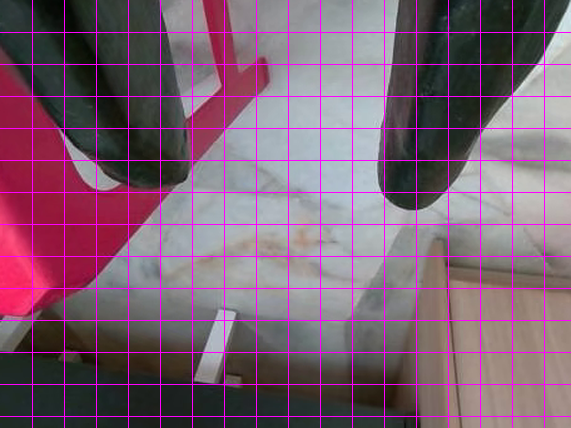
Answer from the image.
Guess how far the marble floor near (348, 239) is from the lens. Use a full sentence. The depth at the marble floor near (348, 239) is 854 millimetres.
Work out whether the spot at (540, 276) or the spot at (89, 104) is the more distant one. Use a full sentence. Comparing how far the spot at (540, 276) and the spot at (89, 104) are from the camera, the farther is the spot at (540, 276).
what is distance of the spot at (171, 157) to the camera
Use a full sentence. The camera sees the spot at (171, 157) at a depth of 91 millimetres.
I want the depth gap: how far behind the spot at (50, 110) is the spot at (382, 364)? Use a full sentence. In this image, the spot at (382, 364) is behind the spot at (50, 110) by roughly 986 millimetres.
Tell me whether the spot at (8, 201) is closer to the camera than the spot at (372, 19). Yes
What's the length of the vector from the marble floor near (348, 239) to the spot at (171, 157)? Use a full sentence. The direct distance between the marble floor near (348, 239) and the spot at (171, 157) works out to 776 millimetres.
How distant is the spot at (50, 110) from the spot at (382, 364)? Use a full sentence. The straight-line distance between the spot at (382, 364) and the spot at (50, 110) is 1066 millimetres.
